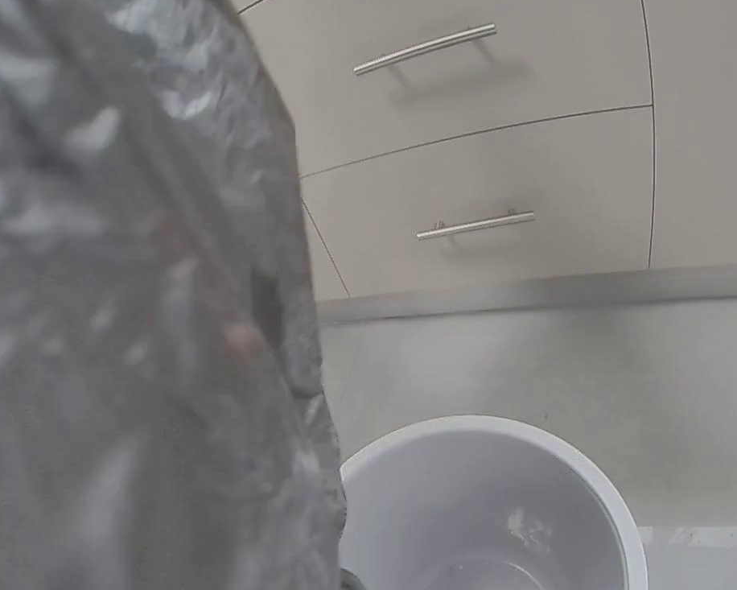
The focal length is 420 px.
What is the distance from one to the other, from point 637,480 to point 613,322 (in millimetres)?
263

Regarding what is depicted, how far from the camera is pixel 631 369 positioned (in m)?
0.547

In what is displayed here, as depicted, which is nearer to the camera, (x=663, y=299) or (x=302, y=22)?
(x=302, y=22)

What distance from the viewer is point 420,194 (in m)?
0.547

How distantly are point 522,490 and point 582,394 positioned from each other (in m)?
0.299

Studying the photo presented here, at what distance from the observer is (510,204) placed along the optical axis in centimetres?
52.4

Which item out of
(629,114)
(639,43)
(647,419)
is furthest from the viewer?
(647,419)

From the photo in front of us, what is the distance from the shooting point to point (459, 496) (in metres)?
0.341

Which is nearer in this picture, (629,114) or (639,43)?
(639,43)

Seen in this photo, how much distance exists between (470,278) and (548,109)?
0.261 m

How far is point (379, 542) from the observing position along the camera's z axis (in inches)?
13.15

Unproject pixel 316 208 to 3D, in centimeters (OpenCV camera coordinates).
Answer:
(-7.2, -12.6, 59.8)

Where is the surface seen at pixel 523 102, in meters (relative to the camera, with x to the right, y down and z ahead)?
(0.172, -0.210, 0.437)

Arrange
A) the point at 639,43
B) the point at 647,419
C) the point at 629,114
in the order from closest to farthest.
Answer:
1. the point at 639,43
2. the point at 629,114
3. the point at 647,419

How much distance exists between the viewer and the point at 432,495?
13.30 inches

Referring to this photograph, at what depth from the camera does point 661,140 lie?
0.417m

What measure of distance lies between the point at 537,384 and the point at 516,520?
0.277 metres

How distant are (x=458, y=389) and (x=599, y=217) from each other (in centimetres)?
31.1

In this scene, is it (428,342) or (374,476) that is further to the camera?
(428,342)

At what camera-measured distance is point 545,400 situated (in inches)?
22.15

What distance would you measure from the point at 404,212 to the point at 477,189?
0.335 feet

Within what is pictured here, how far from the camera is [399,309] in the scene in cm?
78.4

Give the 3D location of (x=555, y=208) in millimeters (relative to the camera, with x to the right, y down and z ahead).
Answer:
(234, -111, 510)
